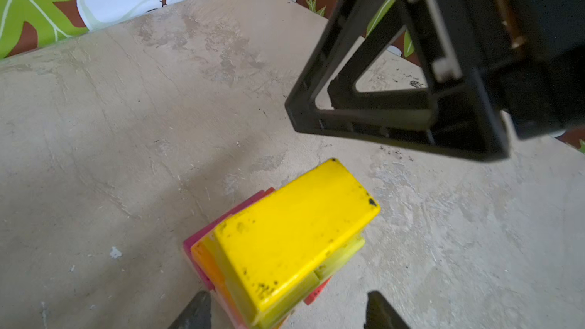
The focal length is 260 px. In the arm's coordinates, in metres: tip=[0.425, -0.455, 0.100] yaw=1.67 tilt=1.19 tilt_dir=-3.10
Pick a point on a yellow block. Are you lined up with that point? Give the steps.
Yellow block: pixel (271, 245)
Going straight down, the gripper lands at: (286, 309)
Offset right in the picture ~ -0.009 m
Offset up in the picture ~ 0.013 m
Picture right, in the arm's axes = (cos(yaw), sin(yaw)) = (cos(1.67), sin(1.67)) = (-0.099, 0.995)
Picture up, in the arm's axes = (-sin(yaw), cos(yaw)) = (-0.995, -0.099)
Move = offset right * picture right + offset up * picture up = -0.009 * (-0.099, 0.995) + 0.013 * (-0.995, -0.099) = (-0.012, -0.010) m
Target = tip + move = (0.425, -0.455) + (-0.012, -0.010) = (0.413, -0.465) m
Length of the move = sqrt((-0.012)**2 + (-0.010)**2) = 0.016 m
Lined up (within 0.02 m)? 0.016 < 0.02, so yes
